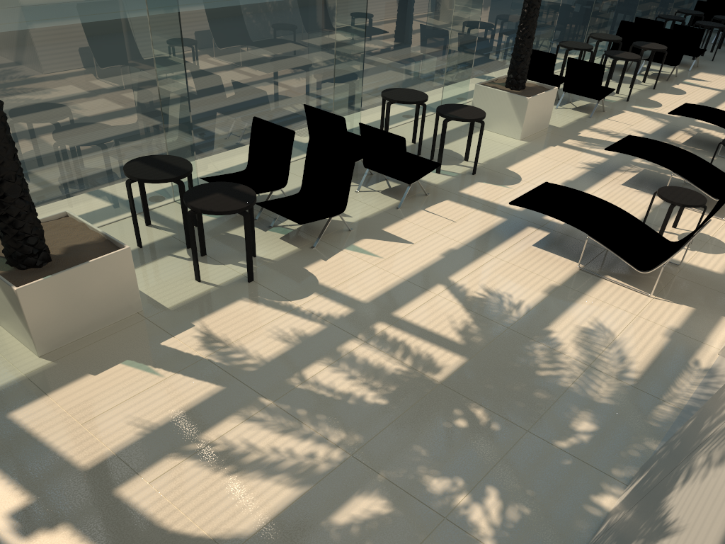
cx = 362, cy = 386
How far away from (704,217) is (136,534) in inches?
312

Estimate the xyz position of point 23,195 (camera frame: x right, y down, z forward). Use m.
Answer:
(-2.55, -1.44, 4.64)

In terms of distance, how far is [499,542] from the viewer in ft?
13.0

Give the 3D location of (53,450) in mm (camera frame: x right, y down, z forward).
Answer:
(-2163, 442, 4321)

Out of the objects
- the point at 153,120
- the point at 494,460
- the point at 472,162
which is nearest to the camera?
the point at 494,460

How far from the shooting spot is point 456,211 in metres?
7.77

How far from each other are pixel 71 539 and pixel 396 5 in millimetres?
8496

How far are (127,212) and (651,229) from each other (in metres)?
5.96

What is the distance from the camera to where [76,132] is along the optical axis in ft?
20.3

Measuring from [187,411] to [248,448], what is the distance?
0.63 m

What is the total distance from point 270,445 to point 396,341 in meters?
1.67

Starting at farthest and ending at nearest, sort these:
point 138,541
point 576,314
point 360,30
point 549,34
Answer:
1. point 549,34
2. point 360,30
3. point 576,314
4. point 138,541

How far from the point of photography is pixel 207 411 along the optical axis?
4716 mm

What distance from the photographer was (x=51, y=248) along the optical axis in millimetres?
5233

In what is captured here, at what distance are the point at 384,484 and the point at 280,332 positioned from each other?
1948mm

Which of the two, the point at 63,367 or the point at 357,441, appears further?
the point at 63,367

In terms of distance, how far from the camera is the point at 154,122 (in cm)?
680

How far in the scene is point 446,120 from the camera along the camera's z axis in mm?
8252

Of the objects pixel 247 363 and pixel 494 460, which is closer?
pixel 494 460

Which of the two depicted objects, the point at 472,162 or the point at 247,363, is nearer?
the point at 247,363

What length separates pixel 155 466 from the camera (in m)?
4.26

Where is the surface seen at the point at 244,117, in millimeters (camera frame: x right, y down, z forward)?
(-1472, -3366, 7708)

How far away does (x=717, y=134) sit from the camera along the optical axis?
430 inches
